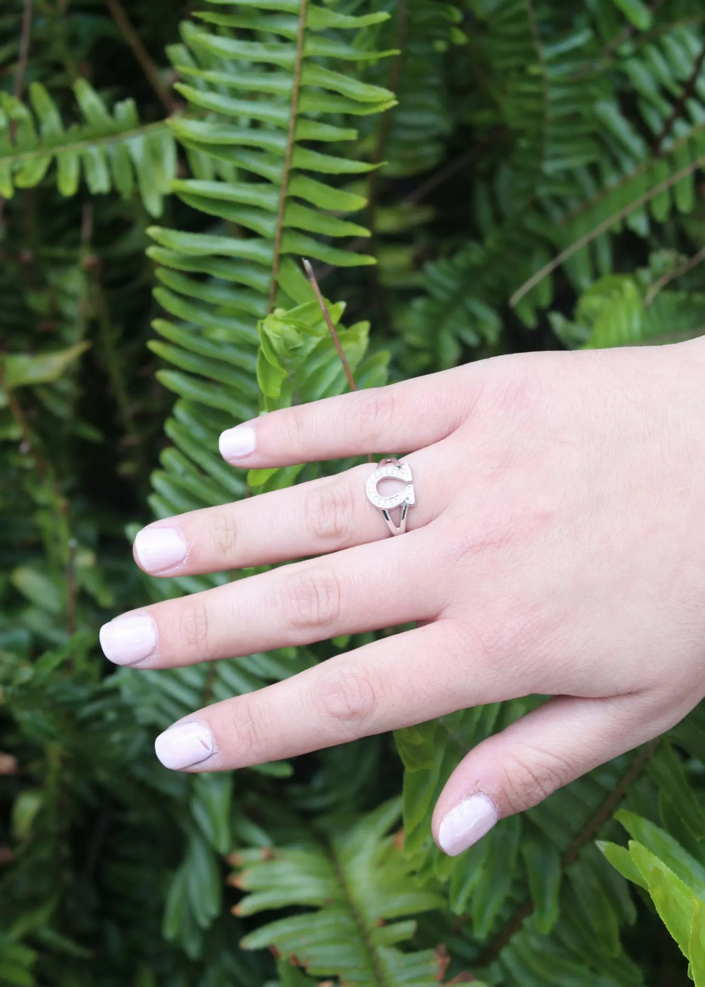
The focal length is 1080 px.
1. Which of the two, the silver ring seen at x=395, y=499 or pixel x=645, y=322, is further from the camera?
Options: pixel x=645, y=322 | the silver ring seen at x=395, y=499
pixel x=645, y=322
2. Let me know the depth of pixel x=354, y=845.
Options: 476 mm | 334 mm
334 mm
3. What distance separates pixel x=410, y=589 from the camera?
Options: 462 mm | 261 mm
261 mm
